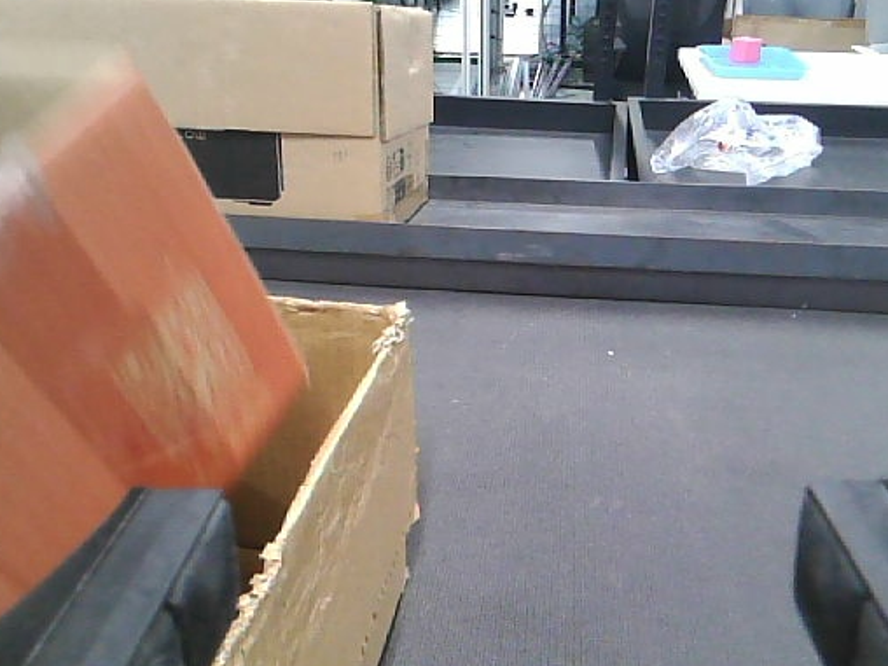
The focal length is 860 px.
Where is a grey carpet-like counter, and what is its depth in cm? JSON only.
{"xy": [645, 441], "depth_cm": 69.9}
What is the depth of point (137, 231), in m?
0.313
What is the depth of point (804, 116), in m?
1.828
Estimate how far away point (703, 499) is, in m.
0.637
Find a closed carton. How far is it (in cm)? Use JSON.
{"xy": [193, 72], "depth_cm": 85.7}
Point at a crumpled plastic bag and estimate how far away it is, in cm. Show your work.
Location: (736, 142)
Edges: (670, 134), (823, 151)
Span in pixels = sqrt((823 - 670)^2 + (151 - 134)^2) = 154 px
Physical span: about 27.2 cm
Distance from the camera = focal length * physical span / span in pixels = 860 * 27.2 / 154 = 151.9 cm
